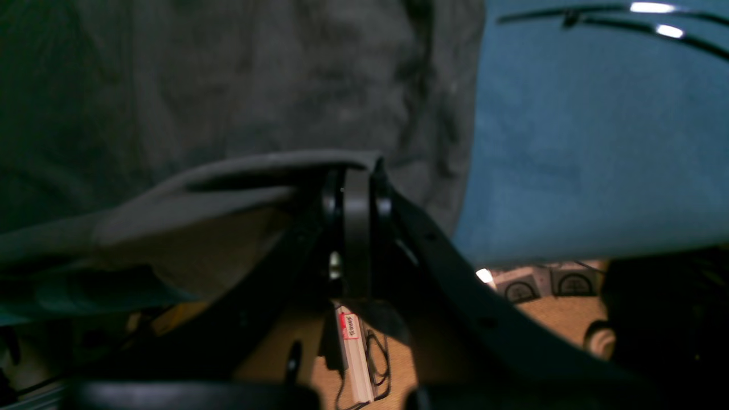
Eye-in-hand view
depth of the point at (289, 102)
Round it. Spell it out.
sixteen centimetres

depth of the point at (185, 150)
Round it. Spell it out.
sixteen centimetres

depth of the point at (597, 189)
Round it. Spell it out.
fifteen centimetres

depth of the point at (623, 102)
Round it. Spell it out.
fifteen centimetres

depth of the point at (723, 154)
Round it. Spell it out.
fourteen centimetres

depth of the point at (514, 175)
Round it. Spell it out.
sixteen centimetres

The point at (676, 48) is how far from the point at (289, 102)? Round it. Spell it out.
eighteen centimetres

